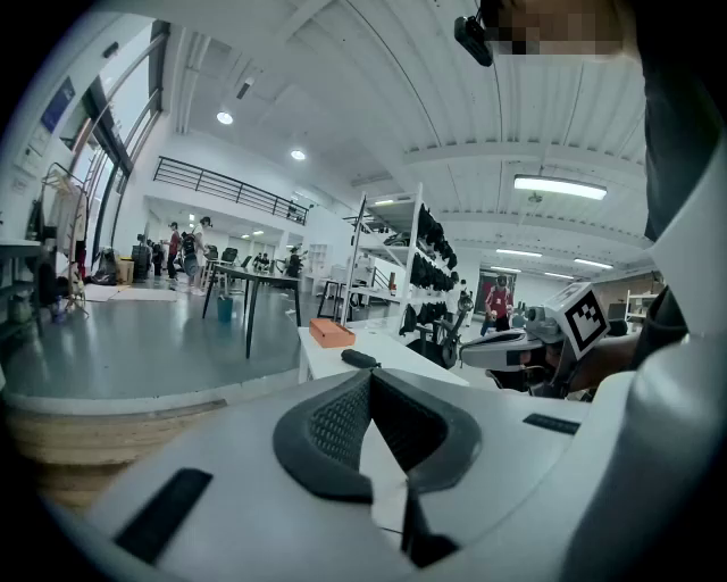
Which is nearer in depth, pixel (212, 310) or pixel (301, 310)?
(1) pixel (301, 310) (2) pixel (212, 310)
(2)
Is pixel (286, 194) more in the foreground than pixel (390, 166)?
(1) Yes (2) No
(2)
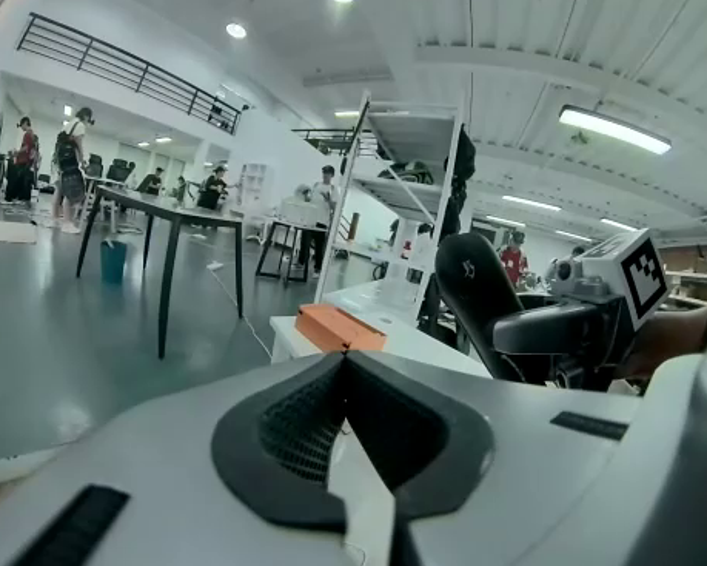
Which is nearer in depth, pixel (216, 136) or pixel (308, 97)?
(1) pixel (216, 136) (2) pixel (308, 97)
(1)
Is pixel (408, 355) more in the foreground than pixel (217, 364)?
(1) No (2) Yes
(2)
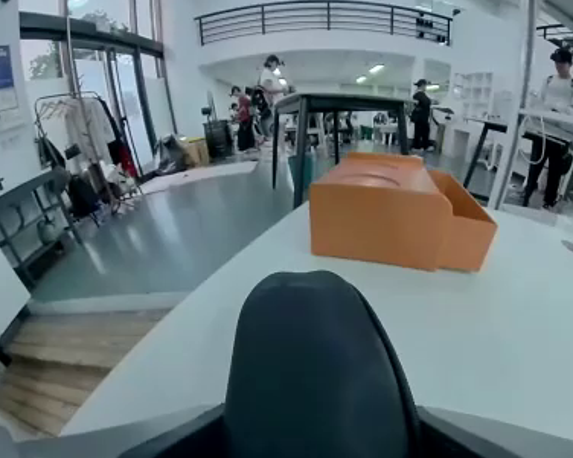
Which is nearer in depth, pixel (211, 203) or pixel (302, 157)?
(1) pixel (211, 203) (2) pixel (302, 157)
(2)
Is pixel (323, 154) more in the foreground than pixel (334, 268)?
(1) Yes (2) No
(2)
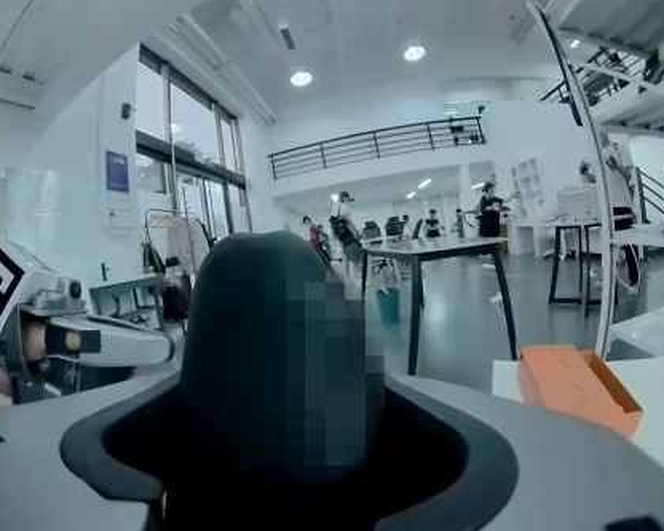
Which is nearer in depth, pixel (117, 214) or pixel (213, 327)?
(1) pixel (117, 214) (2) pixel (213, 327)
(2)
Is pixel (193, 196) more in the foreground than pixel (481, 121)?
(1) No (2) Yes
(2)
